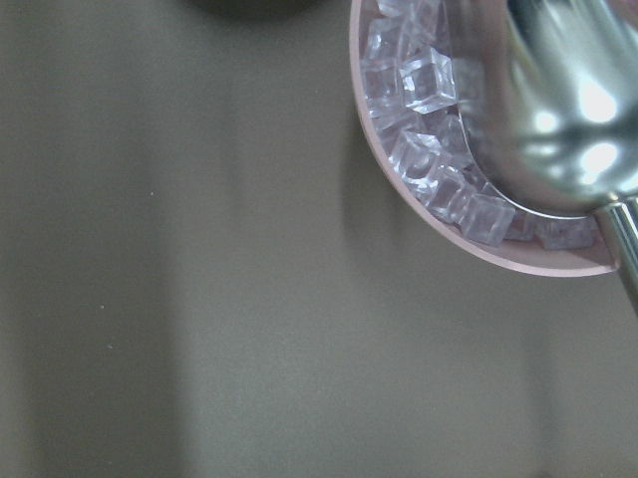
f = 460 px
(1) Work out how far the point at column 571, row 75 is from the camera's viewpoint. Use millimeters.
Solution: 201 mm.
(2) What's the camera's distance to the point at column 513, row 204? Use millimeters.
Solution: Close to 223 mm.
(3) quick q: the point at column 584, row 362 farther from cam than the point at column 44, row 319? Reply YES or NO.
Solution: YES
